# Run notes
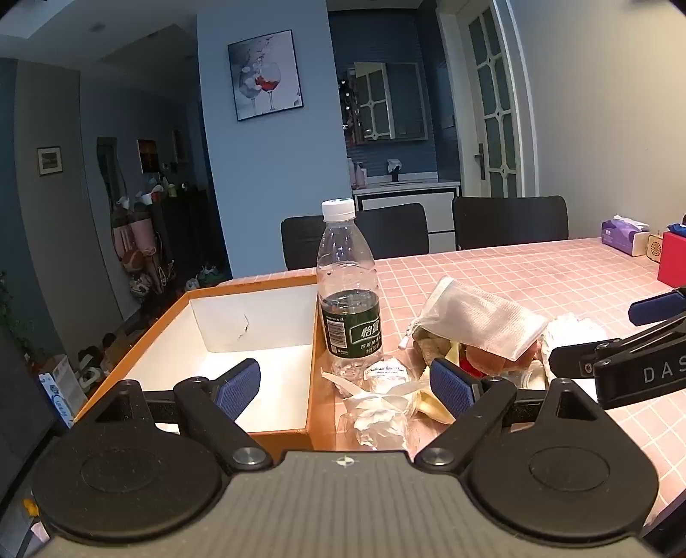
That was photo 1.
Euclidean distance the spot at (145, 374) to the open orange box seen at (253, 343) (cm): 19
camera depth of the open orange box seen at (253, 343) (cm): 48
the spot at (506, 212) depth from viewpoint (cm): 90
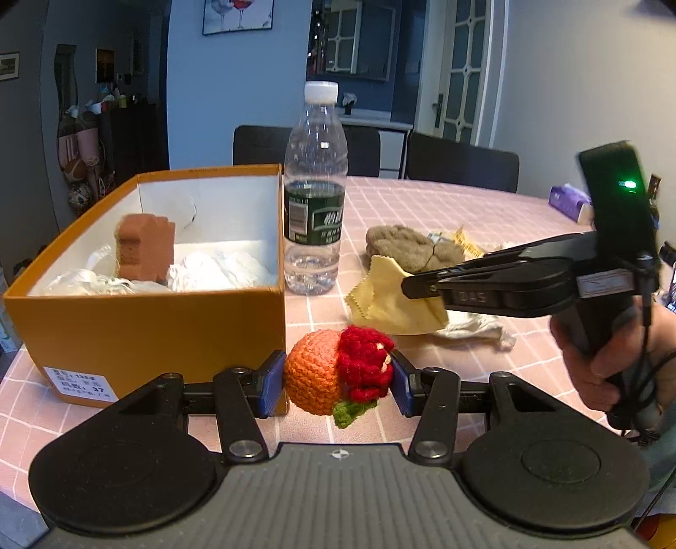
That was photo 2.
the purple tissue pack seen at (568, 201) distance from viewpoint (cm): 79
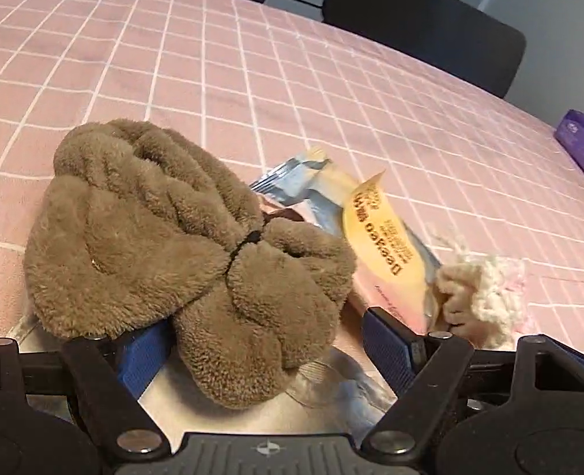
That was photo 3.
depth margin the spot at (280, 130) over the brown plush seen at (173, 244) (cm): 18
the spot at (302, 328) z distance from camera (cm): 14
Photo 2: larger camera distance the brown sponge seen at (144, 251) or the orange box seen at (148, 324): brown sponge
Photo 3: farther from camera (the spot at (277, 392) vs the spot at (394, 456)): spot at (277, 392)
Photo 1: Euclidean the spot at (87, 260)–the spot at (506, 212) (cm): 263
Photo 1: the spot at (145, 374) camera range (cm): 30
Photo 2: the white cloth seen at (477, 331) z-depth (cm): 30
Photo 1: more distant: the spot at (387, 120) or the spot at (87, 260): spot at (387, 120)
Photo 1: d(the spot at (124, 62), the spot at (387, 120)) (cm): 254
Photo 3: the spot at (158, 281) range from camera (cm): 12
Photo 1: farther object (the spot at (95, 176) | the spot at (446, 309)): spot at (95, 176)
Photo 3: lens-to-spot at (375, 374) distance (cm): 19
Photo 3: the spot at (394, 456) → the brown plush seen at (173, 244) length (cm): 10
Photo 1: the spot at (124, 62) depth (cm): 185
